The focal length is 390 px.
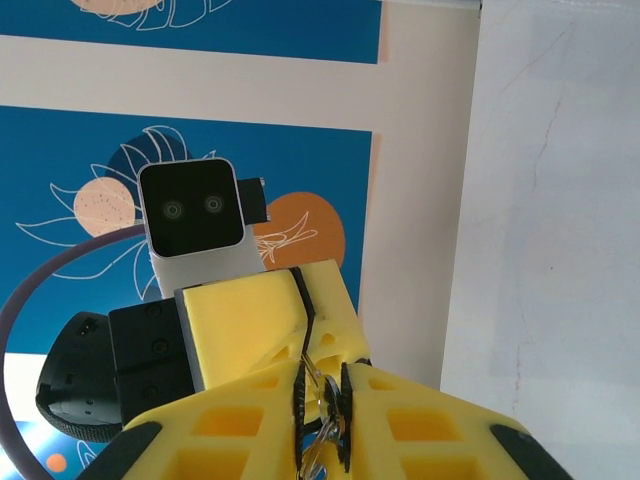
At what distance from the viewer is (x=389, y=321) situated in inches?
26.90

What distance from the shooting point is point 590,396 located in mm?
303

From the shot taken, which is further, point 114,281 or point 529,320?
point 114,281

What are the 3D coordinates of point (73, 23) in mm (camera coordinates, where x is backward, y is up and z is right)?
(-611, 340, -384)

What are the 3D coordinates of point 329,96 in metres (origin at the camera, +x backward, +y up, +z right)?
(-0.638, 0.233, 0.019)

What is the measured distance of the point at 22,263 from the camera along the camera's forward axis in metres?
0.653

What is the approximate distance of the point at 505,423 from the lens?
64mm

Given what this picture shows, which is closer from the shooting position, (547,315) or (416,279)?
(547,315)

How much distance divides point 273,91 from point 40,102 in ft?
1.228

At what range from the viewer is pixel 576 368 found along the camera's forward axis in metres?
0.320

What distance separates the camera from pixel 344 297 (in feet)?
0.389

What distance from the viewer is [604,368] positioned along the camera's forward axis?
0.292 meters

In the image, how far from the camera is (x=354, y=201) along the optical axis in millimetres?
658

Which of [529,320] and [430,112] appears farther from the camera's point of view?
[430,112]

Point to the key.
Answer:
(317,438)

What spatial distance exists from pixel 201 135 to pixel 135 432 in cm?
63.1

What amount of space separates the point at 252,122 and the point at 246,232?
494 mm

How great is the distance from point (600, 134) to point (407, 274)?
398mm
